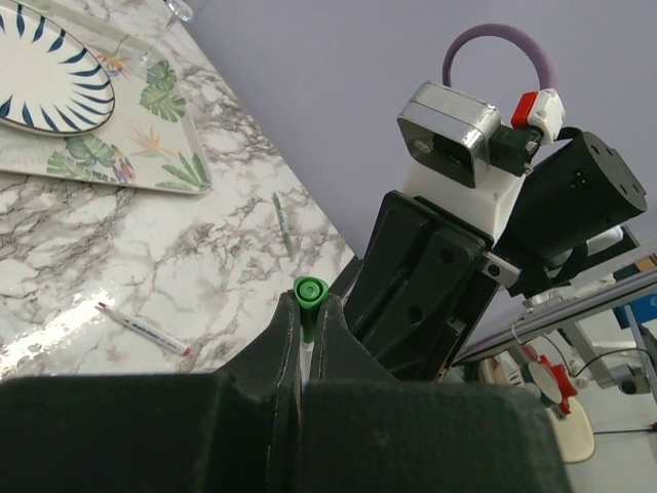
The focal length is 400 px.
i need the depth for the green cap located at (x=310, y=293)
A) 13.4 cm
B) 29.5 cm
A
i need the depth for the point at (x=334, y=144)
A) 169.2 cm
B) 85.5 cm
B
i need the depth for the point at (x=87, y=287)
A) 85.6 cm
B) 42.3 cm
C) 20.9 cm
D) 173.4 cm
B
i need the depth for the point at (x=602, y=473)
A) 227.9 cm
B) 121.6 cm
A
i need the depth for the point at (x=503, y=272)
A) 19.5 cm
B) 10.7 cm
A
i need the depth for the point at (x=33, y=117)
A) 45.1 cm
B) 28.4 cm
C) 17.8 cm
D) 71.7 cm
A
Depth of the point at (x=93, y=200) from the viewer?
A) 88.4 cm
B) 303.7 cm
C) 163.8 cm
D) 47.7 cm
D
